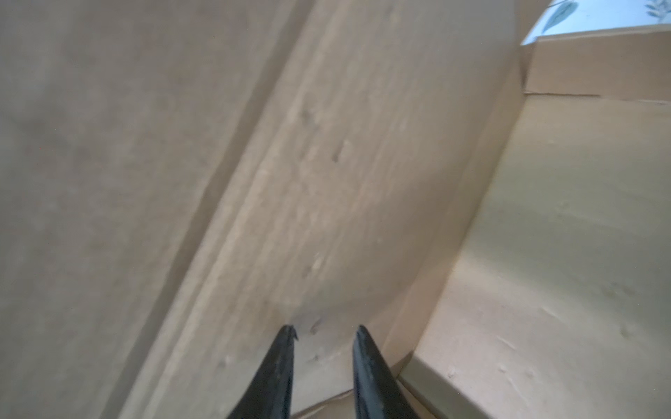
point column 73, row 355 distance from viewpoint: 0.06 metres
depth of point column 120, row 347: 0.07 metres
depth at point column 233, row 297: 0.08 metres
